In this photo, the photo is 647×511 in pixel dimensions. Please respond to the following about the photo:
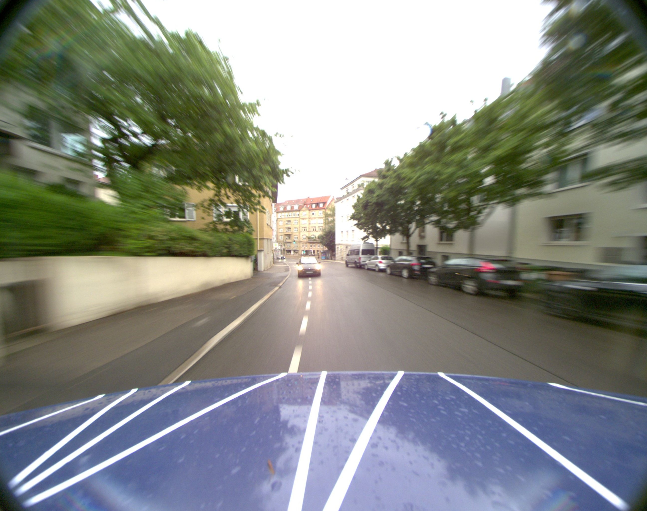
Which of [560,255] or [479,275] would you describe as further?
[560,255]

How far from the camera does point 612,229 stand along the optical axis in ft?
31.1

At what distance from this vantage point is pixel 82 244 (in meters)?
6.37

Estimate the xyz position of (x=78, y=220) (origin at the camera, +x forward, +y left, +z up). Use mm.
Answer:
(5843, 6333, 957)

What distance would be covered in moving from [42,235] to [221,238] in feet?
17.7

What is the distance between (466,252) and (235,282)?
1760cm

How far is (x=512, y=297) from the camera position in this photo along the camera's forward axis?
325 inches

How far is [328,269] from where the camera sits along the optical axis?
22982 mm

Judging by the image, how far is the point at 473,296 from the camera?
26.6ft

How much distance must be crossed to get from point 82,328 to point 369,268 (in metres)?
19.1

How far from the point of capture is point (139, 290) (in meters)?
6.09

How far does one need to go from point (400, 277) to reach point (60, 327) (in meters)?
14.9

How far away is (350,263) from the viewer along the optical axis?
2728 cm

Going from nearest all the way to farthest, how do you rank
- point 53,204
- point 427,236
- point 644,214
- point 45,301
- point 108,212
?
1. point 45,301
2. point 53,204
3. point 108,212
4. point 644,214
5. point 427,236

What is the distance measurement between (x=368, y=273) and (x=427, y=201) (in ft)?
23.6

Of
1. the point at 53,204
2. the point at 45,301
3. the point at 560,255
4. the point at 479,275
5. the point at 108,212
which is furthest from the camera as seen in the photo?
the point at 560,255

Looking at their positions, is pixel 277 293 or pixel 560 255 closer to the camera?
pixel 277 293

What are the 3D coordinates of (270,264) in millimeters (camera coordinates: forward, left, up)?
(27047, 6421, -764)

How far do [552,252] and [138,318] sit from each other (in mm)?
18026

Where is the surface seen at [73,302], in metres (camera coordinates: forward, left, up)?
(4.51, 4.98, -0.87)

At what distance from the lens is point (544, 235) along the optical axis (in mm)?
12543

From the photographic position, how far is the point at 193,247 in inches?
318

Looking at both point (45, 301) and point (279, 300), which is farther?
point (279, 300)
